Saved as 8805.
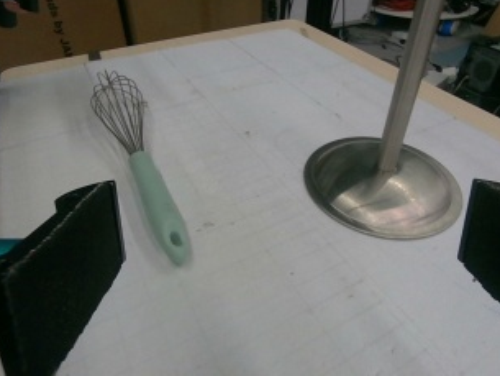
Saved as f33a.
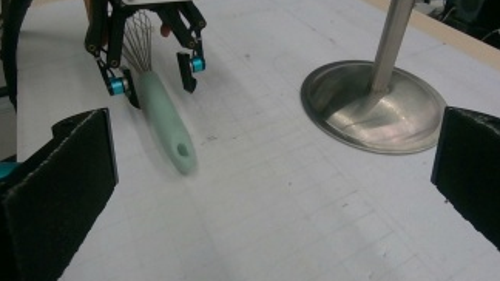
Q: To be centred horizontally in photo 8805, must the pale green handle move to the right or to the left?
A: right
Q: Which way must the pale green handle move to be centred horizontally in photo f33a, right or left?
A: right
